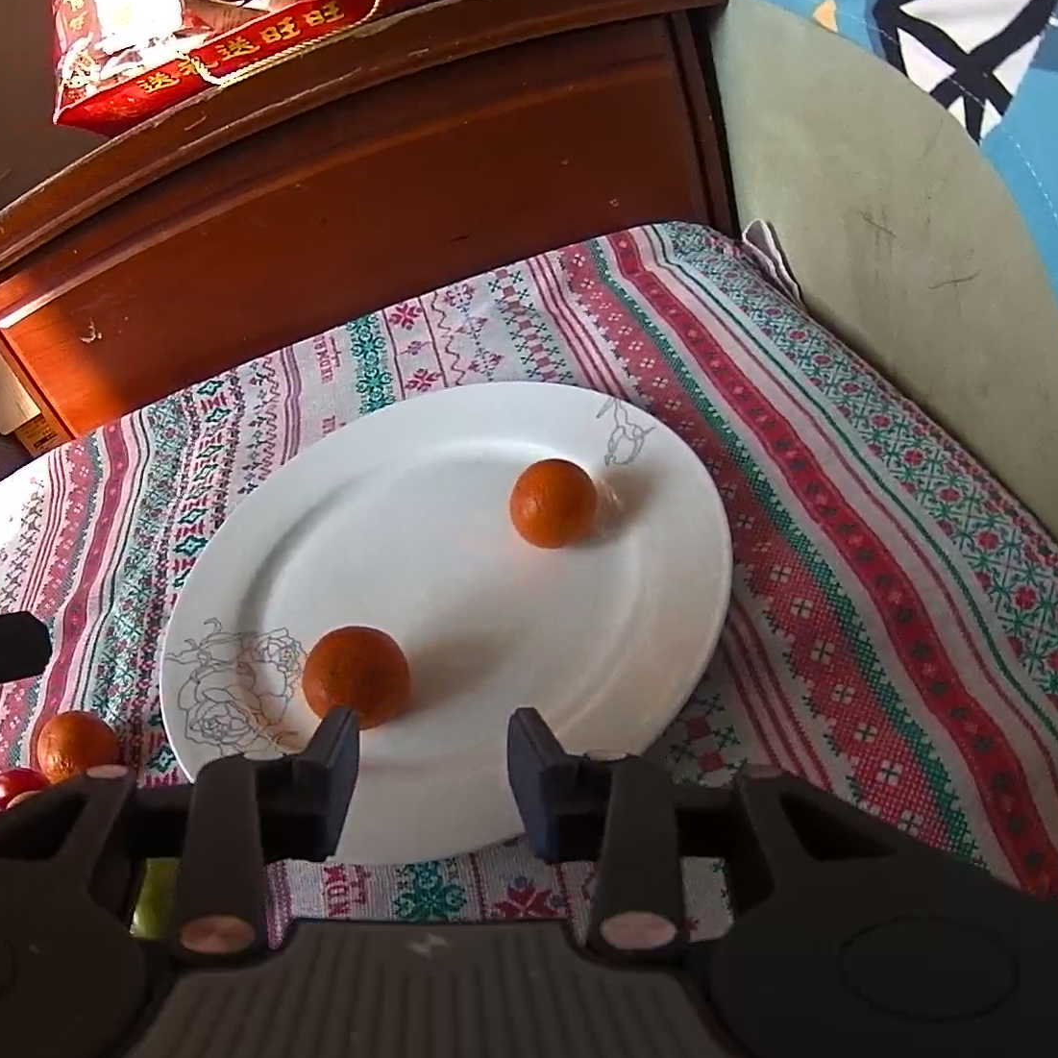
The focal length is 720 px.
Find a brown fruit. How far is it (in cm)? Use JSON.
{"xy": [353, 666], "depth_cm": 20.0}
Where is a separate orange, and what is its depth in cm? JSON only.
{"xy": [76, 740], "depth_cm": 22.6}
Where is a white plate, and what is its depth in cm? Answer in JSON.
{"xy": [385, 528], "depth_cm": 27.3}
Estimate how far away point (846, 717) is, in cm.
16.2
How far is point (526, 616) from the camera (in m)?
0.22
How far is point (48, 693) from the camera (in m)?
0.28
